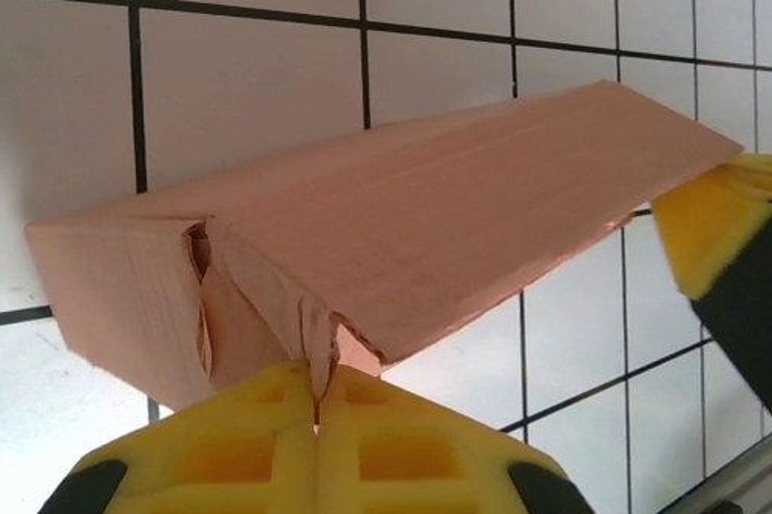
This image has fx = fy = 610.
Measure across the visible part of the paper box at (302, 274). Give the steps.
Actual size ≈ 19.1 cm
Edge pixels: (67, 339), (731, 157)
Size in pixels = √((731 − 67)² + (339 − 157)²) = 688 px
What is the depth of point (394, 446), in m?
0.071
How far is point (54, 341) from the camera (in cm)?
19.2
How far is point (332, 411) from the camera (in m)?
0.075
